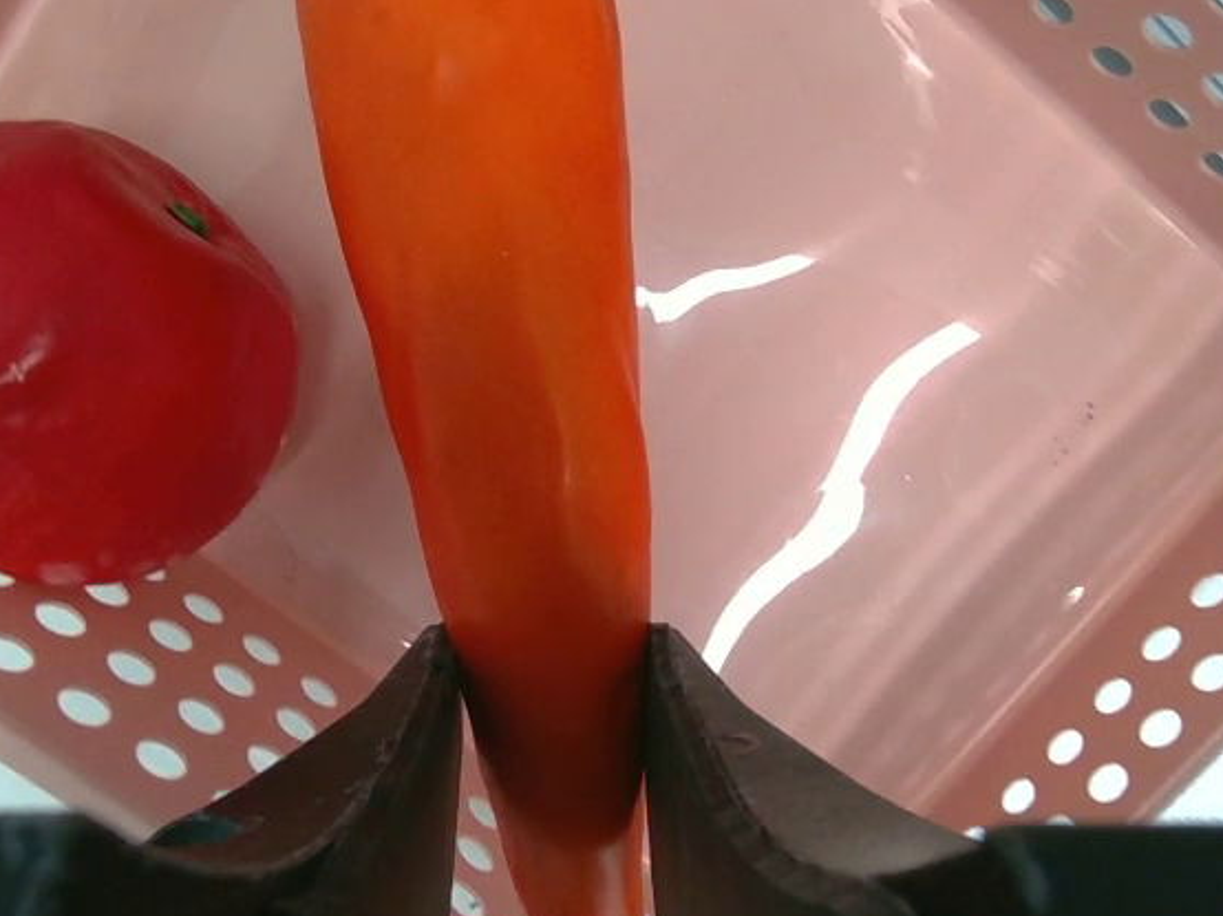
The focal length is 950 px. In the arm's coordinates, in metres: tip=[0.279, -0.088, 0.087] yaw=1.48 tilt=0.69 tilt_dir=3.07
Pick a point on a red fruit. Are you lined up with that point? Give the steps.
Red fruit: at (45, 327)
Going straight down, the gripper lands at: (542, 647)
Error right in the picture ≈ -0.071 m
Error up in the picture ≈ 0.050 m
Picture right, in the arm's axes = (cos(yaw), sin(yaw)) = (cos(1.48), sin(1.48)) = (0.091, 0.996)
Picture up, in the arm's axes = (-sin(yaw), cos(yaw)) = (-0.996, 0.091)
Move = error right · picture right + error up · picture up = -0.071 · (0.091, 0.996) + 0.050 · (-0.996, 0.091) = (-0.056, -0.066) m
Target = tip + move = (0.279, -0.088) + (-0.056, -0.066) = (0.223, -0.154) m
Distance to move = √((-0.056)² + (-0.066)²) = 0.087 m
Lined up (within 0.02 m)? 0.087 ≥ 0.02, so no
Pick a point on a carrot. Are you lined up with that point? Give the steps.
Carrot: at (462, 82)
Going straight down, the gripper lands at: (542, 647)
Error right in the picture ≈ -0.007 m
Error up in the picture ≈ 0.075 m
Picture right, in the arm's axes = (cos(yaw), sin(yaw)) = (cos(1.48), sin(1.48)) = (0.091, 0.996)
Picture up, in the arm's axes = (-sin(yaw), cos(yaw)) = (-0.996, 0.091)
Move = error right · picture right + error up · picture up = -0.007 · (0.091, 0.996) + 0.075 · (-0.996, 0.091) = (-0.075, 0.000) m
Target = tip + move = (0.279, -0.088) + (-0.075, 0.000) = (0.204, -0.088) m
Distance to move = √((-0.075)² + 0.000²) = 0.075 m
Lined up (within 0.02 m)? 0.075 ≥ 0.02, so no
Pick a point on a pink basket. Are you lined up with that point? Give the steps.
Pink basket: at (1067, 243)
Going straight down, the gripper lands at: (542, 647)
Error right in the picture ≈ 0.111 m
Error up in the picture ≈ 0.067 m
Picture right, in the arm's axes = (cos(yaw), sin(yaw)) = (cos(1.48), sin(1.48)) = (0.091, 0.996)
Picture up, in the arm's axes = (-sin(yaw), cos(yaw)) = (-0.996, 0.091)
Move = error right · picture right + error up · picture up = 0.111 · (0.091, 0.996) + 0.067 · (-0.996, 0.091) = (-0.057, 0.117) m
Target = tip + move = (0.279, -0.088) + (-0.057, 0.117) = (0.222, 0.029) m
Distance to move = √((-0.057)² + 0.117²) = 0.130 m
Lined up (within 0.02 m)? 0.130 ≥ 0.02, so no
